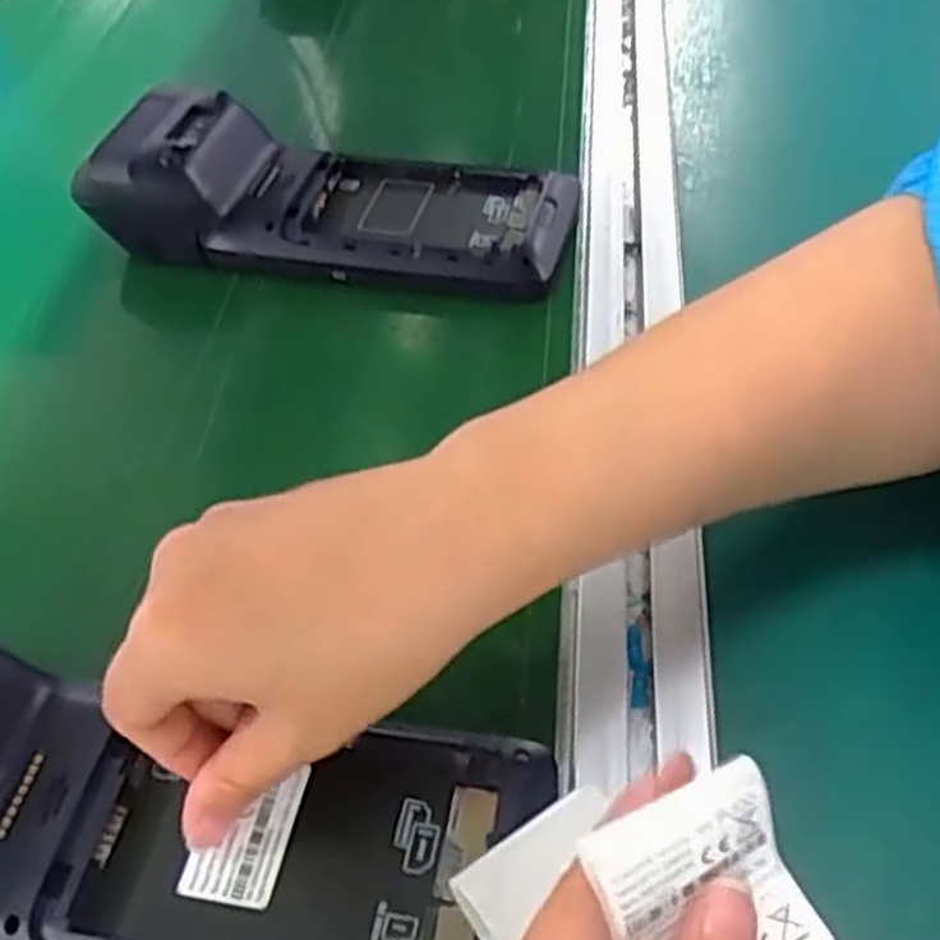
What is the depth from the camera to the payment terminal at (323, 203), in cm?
45.4
